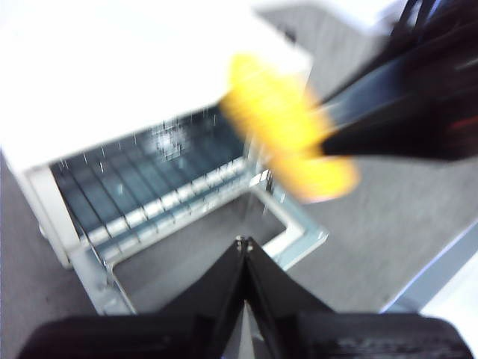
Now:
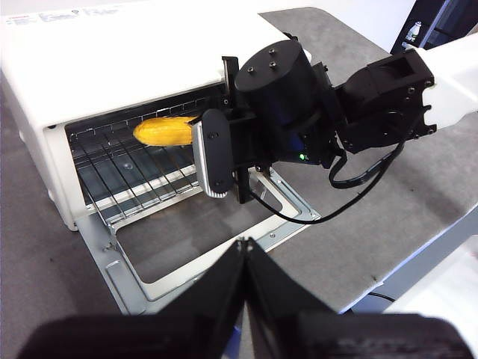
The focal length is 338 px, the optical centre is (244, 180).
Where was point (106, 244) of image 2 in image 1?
[103, 282]
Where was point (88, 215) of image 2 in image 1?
[83, 251]
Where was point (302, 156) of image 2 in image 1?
moved
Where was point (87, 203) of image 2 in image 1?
[80, 237]
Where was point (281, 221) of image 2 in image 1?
[286, 243]
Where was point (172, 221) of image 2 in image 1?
[171, 248]
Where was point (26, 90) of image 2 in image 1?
[6, 130]
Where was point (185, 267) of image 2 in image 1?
hidden
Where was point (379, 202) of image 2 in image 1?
[387, 214]
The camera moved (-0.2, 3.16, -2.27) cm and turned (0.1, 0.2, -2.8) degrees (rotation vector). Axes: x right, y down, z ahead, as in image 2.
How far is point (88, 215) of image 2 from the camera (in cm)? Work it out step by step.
Match in image 1: (83, 251)
Lens distortion: small
With the camera's turn undone = (83, 251) rotated by (-0.1, -0.2, 2.8) degrees = (78, 244)
Shift in y = 244 - 215 = 29 px
Pixels from centre = 244 - 180 = 64 px
Depth = (focal length * move down - pixels from centre * move ahead) / shift = (338 * 3.16 - 64 * (-2.27)) / 29 = (1068.08 - (-145.28)) / 29 = 1213.36 / 29 = 41.8 cm
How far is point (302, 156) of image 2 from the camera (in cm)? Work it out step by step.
Match in image 1: it moved, so can't triangulate
Depth: about 30.9 cm
